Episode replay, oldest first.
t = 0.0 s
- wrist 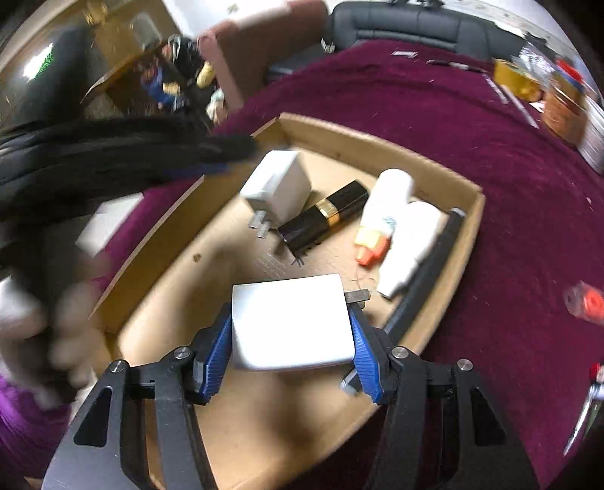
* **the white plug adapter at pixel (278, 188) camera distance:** 150 mm
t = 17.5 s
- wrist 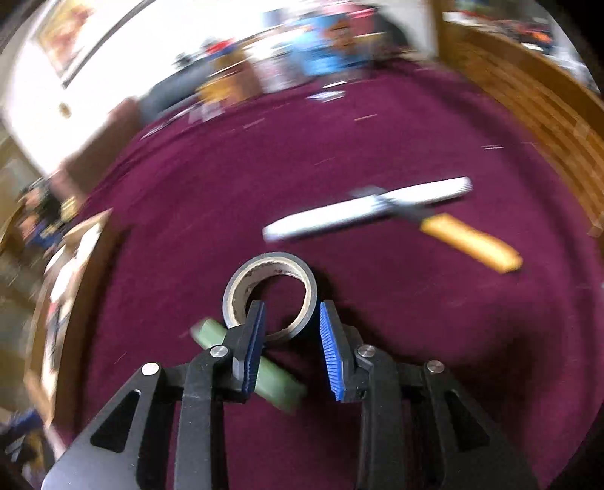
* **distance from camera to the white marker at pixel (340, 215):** 147 mm
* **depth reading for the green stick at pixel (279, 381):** 107 mm
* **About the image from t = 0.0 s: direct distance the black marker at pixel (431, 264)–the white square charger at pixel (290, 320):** 92 mm
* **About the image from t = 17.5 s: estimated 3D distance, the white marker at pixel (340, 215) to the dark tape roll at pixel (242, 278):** 74 mm
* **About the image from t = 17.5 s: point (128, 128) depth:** 1243 mm
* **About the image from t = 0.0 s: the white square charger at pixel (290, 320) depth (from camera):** 103 mm
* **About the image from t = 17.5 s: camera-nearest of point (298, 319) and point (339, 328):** point (339, 328)
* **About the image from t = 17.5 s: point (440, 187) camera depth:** 133 mm
